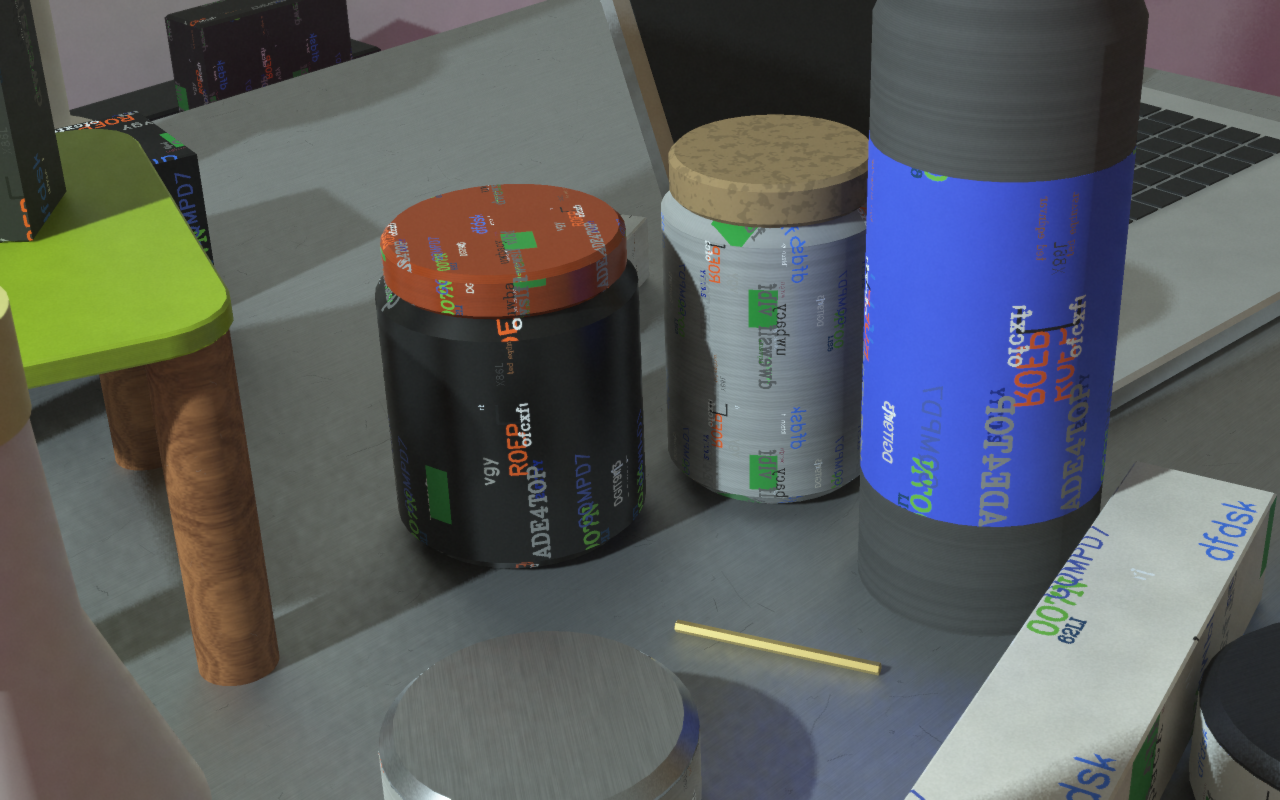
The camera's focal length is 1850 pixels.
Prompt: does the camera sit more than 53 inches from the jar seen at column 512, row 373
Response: no

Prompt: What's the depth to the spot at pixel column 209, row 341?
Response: 20.0 inches

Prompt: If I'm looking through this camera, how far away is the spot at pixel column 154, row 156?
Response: 30.1 inches

